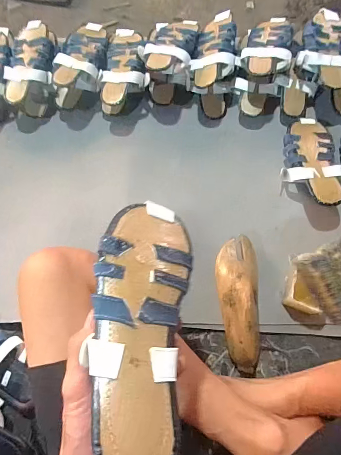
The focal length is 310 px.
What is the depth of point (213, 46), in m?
0.67
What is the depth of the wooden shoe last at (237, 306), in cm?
55.8
